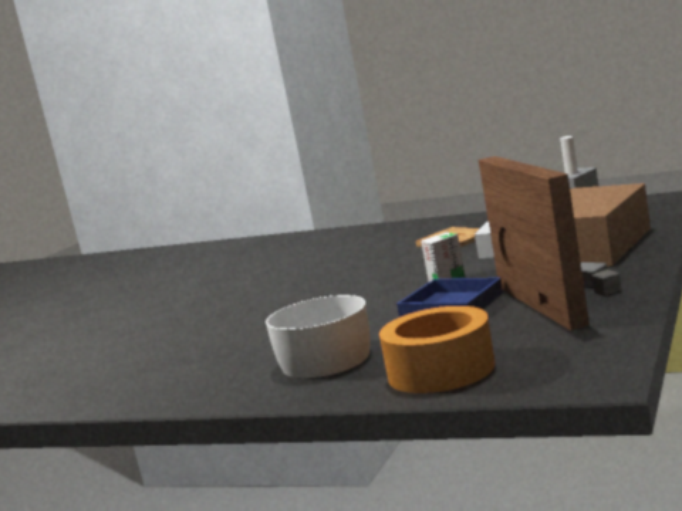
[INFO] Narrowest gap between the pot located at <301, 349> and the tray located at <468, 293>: 77 mm
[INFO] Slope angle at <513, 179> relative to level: 90°
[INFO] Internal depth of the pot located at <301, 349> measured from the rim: 52 mm
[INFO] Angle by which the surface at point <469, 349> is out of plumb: 0°
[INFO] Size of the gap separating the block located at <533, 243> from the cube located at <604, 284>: 52 mm
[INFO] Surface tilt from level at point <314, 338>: 89°
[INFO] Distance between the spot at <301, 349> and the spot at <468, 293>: 270 mm
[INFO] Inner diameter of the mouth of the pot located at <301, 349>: 103 mm
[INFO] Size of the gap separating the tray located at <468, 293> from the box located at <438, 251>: 22 mm
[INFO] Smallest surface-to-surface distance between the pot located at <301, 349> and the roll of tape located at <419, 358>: 46 mm
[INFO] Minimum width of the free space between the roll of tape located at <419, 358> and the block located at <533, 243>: 92 mm
